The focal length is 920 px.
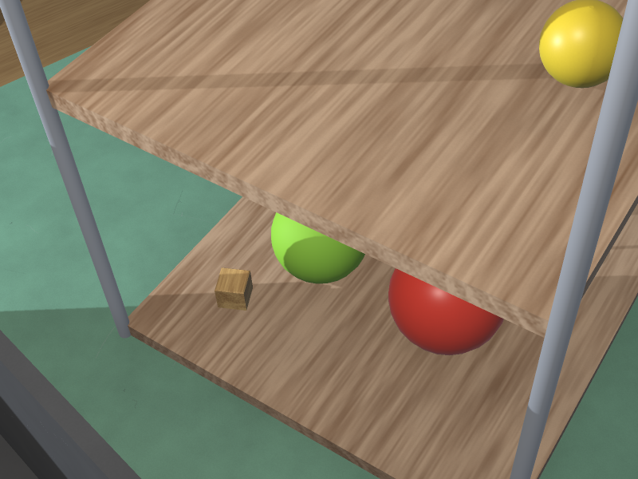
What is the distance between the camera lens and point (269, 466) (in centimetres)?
57.7

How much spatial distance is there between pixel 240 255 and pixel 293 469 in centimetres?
17.1

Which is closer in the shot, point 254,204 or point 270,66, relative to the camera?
point 270,66

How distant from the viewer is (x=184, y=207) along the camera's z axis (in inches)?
28.60

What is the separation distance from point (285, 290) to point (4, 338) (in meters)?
0.294

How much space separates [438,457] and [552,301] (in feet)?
0.713

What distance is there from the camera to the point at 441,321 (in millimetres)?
564

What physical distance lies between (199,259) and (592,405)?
29.3cm

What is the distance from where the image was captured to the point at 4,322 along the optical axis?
660 mm

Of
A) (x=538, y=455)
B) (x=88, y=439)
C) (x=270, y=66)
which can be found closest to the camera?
(x=88, y=439)

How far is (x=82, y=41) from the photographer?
2.224m

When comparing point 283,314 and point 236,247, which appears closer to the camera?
point 283,314

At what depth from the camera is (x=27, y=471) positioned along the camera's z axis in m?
0.579

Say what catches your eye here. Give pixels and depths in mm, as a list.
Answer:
- cube [234, 289]: 629 mm
- ball [580, 42]: 431 mm

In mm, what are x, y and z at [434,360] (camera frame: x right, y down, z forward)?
(77, 80, 609)

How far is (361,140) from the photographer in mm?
444

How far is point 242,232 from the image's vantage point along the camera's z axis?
69.1 centimetres

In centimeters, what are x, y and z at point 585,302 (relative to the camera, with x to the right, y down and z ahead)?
(18.5, 4.4, 63.4)
